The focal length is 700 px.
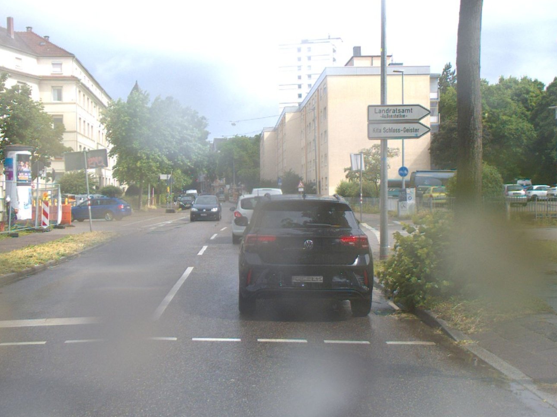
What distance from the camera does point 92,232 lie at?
87.9ft

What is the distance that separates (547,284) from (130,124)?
55.7 metres

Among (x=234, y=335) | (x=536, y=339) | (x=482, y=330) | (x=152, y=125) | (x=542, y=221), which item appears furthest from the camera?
(x=152, y=125)

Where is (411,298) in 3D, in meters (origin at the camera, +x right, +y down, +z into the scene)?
(1.84, 1.18, 9.75)

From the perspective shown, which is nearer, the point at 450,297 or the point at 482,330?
the point at 482,330

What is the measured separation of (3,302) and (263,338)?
4673mm

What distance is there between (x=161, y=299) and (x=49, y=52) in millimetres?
72163

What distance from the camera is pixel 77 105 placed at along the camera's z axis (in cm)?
7636

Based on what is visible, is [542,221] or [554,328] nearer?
[554,328]

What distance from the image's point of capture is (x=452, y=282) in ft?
30.1

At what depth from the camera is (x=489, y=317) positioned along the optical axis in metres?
8.24

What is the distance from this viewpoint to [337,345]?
28.5ft

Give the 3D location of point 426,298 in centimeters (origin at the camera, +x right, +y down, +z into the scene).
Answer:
(200, 116, 954)

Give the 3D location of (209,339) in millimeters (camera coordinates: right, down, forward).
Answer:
(-755, 1356, 7566)

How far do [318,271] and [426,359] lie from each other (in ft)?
7.02

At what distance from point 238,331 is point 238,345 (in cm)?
29

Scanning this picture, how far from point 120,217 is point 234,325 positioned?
38.4m

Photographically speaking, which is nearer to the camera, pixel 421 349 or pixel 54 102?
pixel 421 349

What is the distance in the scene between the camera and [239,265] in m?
8.74

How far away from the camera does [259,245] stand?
28.8ft

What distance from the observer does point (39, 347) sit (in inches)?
285

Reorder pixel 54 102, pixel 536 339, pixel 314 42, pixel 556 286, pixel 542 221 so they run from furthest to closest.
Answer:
pixel 54 102 > pixel 542 221 > pixel 314 42 > pixel 556 286 > pixel 536 339

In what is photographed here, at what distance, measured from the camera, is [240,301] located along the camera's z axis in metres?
8.83
